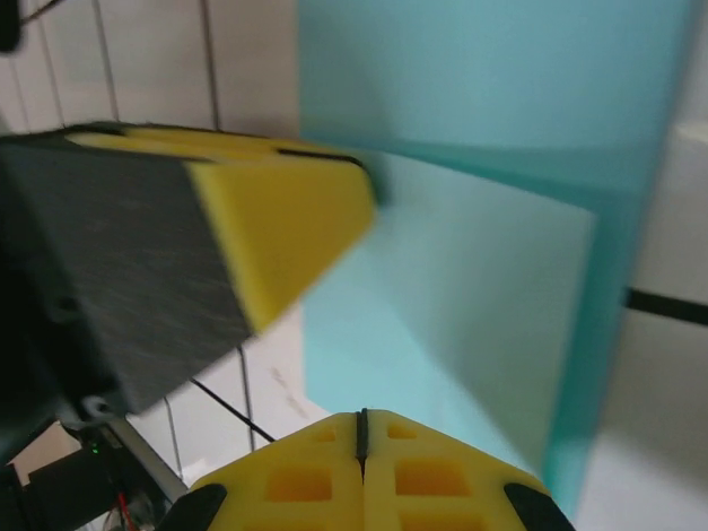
Prompt: What distance separates point x=64, y=237 from point x=312, y=18 in inches?
Response: 3.3 inches

Prompt: Given 1.4 inches, is point x=664, y=473 nearer the camera than that?
Response: no

Prompt: Does the gap between the lens and point x=674, y=260 exceed 1 inch?
Response: yes

